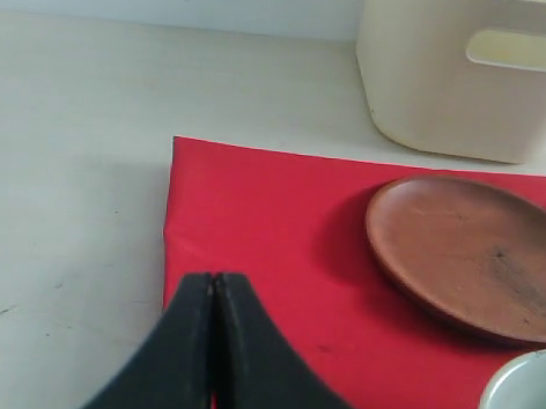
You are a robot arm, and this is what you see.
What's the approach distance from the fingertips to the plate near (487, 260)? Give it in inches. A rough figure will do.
9 in
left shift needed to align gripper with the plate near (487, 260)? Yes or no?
No
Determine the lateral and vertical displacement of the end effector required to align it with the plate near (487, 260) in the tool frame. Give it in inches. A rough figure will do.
Right: 7 in; down: 5 in
